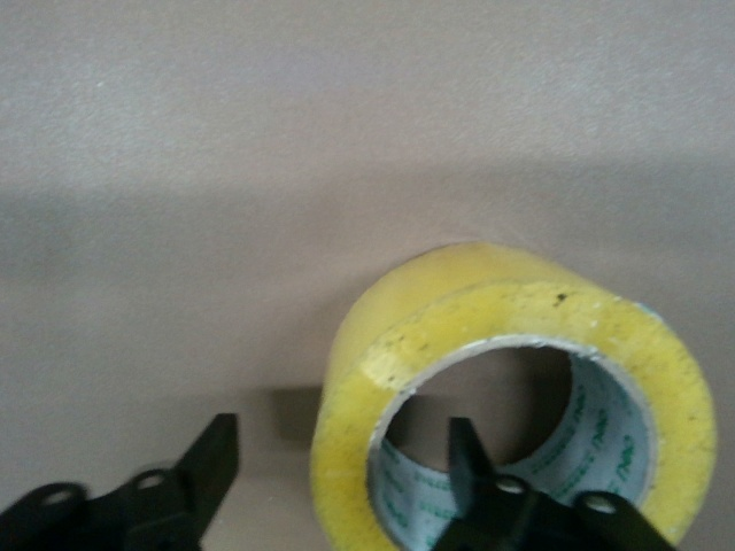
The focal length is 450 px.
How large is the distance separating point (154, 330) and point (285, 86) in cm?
9.3

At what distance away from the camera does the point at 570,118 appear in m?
0.139

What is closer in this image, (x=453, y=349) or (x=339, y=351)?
(x=453, y=349)

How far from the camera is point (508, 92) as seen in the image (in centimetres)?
13.6

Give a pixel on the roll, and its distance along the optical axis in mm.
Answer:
(507, 401), 164 mm

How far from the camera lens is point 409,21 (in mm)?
131

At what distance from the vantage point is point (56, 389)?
16.0 cm

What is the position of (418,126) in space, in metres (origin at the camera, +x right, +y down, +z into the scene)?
(0.015, -0.048, 0.139)

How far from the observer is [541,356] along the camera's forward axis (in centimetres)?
16.0

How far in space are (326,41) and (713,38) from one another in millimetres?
116

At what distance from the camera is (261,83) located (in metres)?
0.135

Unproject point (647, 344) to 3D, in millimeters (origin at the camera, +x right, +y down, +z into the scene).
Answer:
(64, 15, 102)

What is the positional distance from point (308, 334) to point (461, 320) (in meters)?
0.070

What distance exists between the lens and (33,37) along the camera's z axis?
131mm

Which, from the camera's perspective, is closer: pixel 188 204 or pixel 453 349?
pixel 453 349

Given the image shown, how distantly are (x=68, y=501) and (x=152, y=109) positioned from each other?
0.109 meters

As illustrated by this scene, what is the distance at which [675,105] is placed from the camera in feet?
0.453
